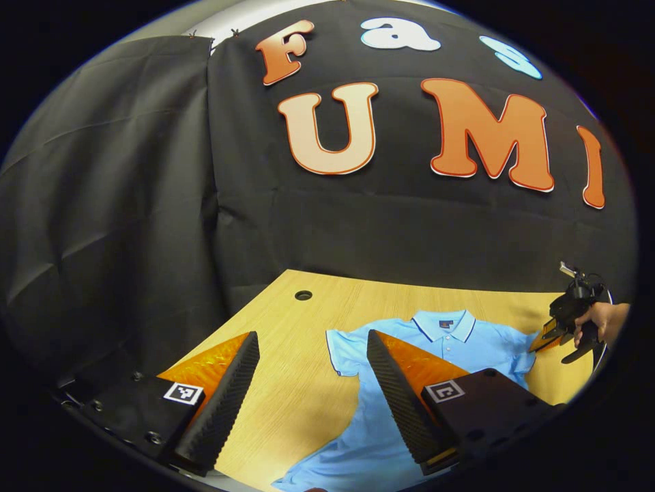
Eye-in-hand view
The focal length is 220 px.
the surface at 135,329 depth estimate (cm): 49.2
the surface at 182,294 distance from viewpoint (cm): 64.7
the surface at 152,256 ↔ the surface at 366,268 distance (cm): 73.5
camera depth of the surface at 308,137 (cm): 60.2
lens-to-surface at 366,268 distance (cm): 73.9
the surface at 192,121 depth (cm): 57.6
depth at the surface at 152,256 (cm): 55.2
